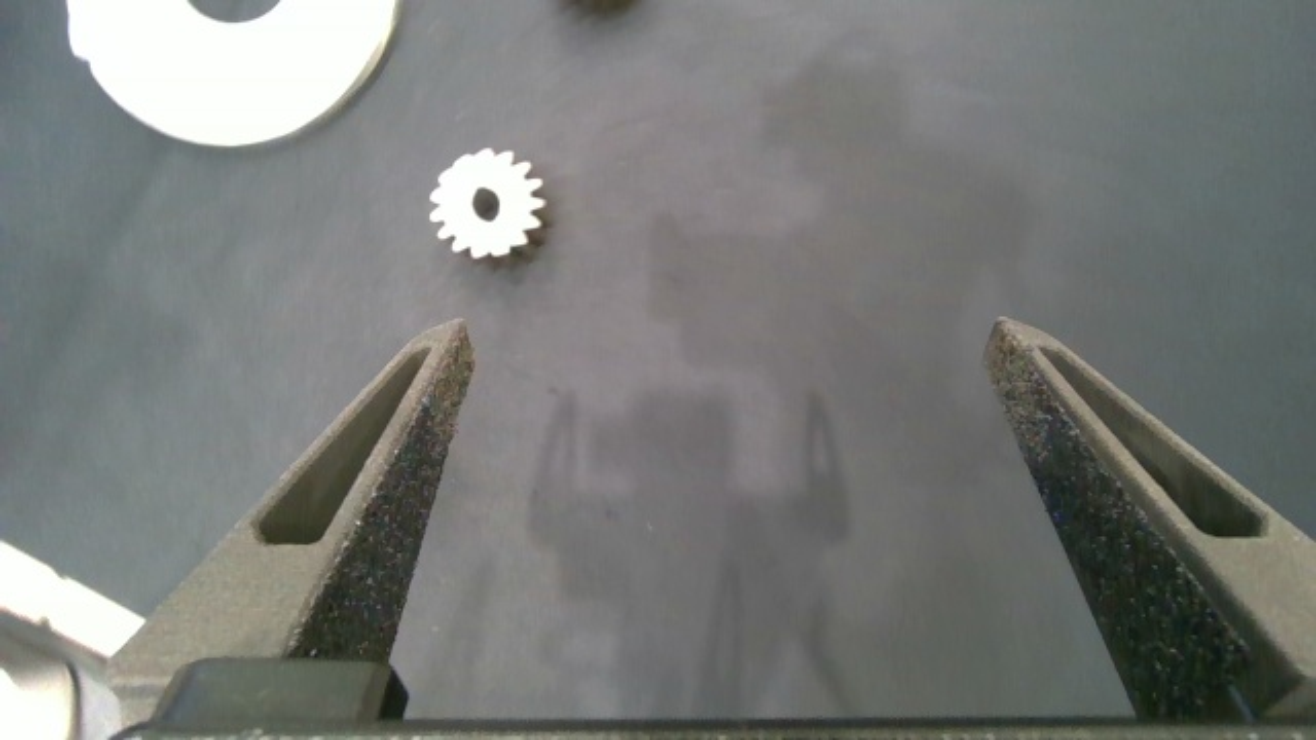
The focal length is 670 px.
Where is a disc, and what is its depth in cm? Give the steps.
Location: (309, 75)
Opposite edges: (93, 74), (369, 74)
Size in pixels = 369 - 93 = 276 px
Physical size ~ 11.7 cm
Distance = focal length * physical size / size in pixels = 670 * 11.7 / 276 = 28.4 cm
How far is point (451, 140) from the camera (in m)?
0.29
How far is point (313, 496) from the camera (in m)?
0.09
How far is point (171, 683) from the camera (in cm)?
6.1
